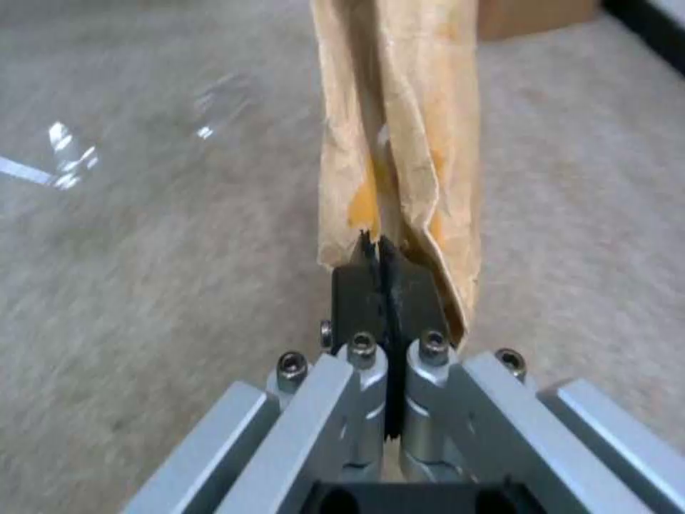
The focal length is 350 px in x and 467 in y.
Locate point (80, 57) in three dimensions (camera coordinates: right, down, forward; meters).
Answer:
(-0.231, -0.132, 0.304)

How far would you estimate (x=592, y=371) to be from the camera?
0.920 ft

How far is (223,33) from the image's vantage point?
1.173 ft

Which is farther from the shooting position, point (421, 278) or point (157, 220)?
point (157, 220)

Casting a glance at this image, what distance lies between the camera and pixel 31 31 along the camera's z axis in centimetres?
30.5

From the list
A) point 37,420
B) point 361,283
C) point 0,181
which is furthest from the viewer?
point 0,181

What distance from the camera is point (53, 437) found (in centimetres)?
18.7

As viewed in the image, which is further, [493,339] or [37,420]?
[493,339]

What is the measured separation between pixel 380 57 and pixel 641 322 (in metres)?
0.324

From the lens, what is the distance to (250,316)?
0.783ft

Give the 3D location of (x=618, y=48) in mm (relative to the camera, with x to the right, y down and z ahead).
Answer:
(432, -247, 547)

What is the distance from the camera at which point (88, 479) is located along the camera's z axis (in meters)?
0.182

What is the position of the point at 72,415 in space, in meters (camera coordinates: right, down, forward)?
(-0.151, 0.066, 0.193)

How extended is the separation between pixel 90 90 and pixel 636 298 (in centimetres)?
50.7

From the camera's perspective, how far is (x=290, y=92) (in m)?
0.341

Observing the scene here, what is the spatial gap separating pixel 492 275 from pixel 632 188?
236mm

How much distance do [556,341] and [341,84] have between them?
0.813 feet

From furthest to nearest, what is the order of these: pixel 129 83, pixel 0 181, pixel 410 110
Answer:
pixel 129 83
pixel 0 181
pixel 410 110

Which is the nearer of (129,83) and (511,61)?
(129,83)

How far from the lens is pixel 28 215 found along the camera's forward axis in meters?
0.236

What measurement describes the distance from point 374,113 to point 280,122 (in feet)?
0.631

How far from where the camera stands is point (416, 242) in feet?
0.470

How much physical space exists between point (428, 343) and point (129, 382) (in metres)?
0.191
